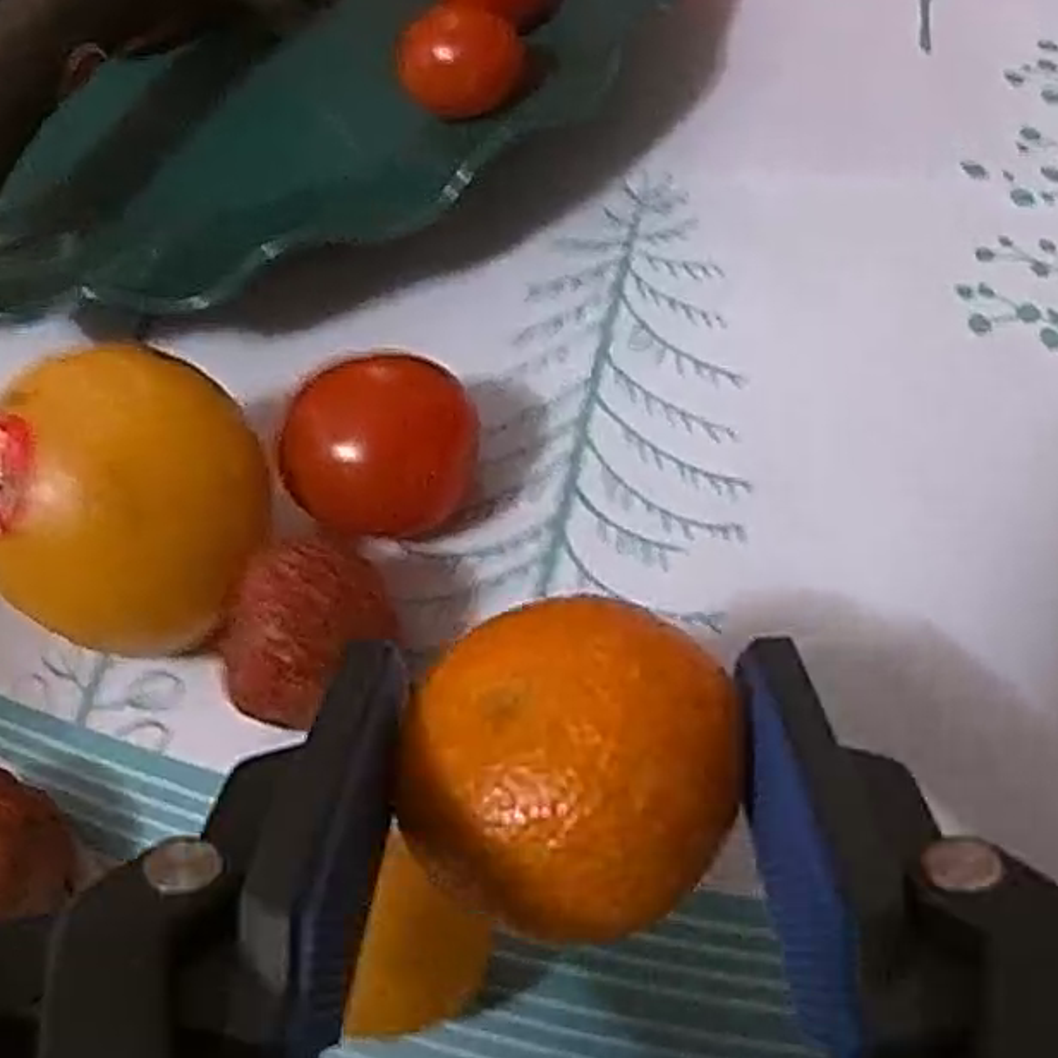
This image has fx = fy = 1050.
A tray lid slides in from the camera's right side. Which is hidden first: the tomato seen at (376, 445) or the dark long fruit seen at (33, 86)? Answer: the tomato
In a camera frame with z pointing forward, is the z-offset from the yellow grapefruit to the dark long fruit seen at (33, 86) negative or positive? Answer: positive
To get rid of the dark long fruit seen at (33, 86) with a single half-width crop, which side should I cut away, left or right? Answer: left
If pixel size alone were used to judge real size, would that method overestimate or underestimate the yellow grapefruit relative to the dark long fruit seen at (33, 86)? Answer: overestimate
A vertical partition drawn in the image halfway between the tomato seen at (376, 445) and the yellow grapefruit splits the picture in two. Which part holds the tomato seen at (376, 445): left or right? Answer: right
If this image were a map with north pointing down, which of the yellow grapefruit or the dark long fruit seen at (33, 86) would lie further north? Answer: the yellow grapefruit
